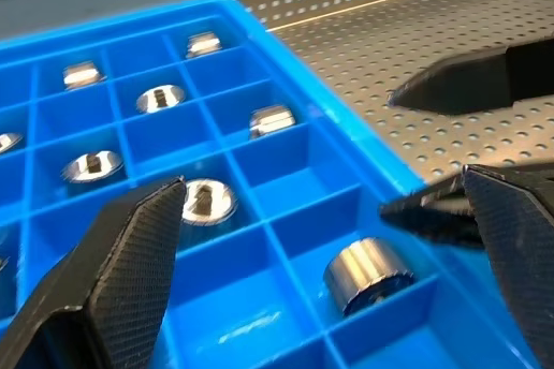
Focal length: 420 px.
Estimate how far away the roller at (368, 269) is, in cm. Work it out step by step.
Physical size ≈ 3.3 cm
Edge pixels: (329, 290), (398, 255)
Size in pixels = √((398 − 329)² + (290 − 255)²) = 77 px
Distance from the camera = focal length × physical size / size in pixels = 420 × 3.3 / 77 = 18.0 cm
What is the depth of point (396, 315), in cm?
16.6
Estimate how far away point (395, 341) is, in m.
0.178
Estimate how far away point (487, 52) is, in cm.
17.1
